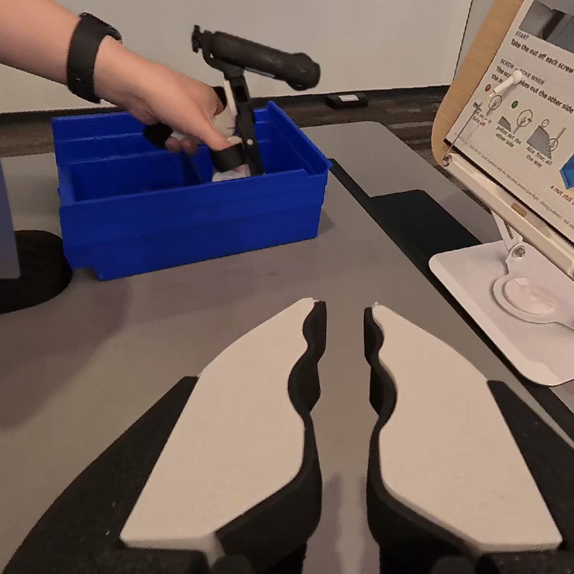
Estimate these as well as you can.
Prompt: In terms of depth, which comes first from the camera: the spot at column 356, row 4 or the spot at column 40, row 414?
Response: The closer one is the spot at column 40, row 414.

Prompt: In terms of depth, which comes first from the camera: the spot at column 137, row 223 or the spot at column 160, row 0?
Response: The closer one is the spot at column 137, row 223.

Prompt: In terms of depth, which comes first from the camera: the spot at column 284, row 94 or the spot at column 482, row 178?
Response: The closer one is the spot at column 482, row 178.

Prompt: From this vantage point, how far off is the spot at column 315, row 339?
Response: 11.8 cm.

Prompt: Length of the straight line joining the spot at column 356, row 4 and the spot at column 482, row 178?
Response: About 305.0 cm.

